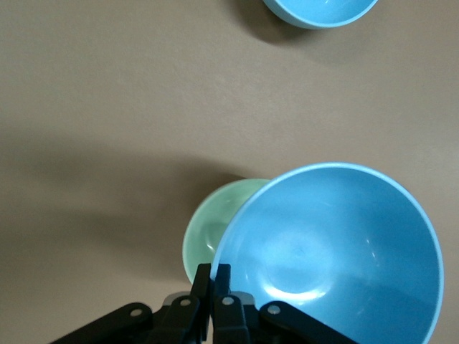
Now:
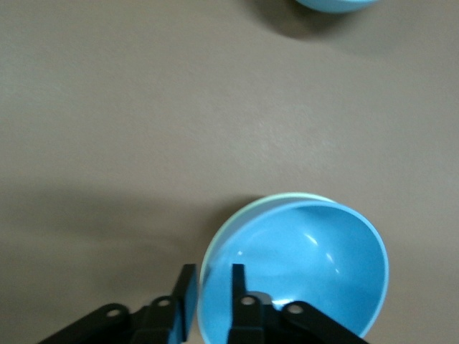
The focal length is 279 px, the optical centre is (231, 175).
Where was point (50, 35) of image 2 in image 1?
[39, 16]
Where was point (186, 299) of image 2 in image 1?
on the gripper
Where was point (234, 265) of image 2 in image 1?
on the gripper
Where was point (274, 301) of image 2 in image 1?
[233, 263]
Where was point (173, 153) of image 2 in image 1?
[155, 138]
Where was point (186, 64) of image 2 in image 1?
[170, 58]
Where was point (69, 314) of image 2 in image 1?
[60, 270]
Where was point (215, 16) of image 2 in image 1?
[200, 15]
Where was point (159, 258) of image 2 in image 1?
[139, 226]
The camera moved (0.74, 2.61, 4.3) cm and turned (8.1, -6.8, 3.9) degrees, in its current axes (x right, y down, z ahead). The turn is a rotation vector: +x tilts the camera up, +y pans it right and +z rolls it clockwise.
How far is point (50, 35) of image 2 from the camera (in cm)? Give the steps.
In image 1: (39, 16)
Lens distortion: small
Without the rotation = (39, 16) rotated by (-8.1, 6.8, -3.9) degrees = (86, 84)
Disparity in y = 84 - 35 = 49 px
Pixels from centre = 84 - 175 = -91 px
Depth = (focal length * move down - pixels from centre * move ahead) / disparity = (279 * 2.61 - (-91) * 4.3) / 49 = (728.19 - (-391.3)) / 49 = 1119.49 / 49 = 22.8 cm
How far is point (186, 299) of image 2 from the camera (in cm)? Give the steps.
In image 1: it moves with the camera, so can't triangulate
Estimated depth ~ 13.2 cm
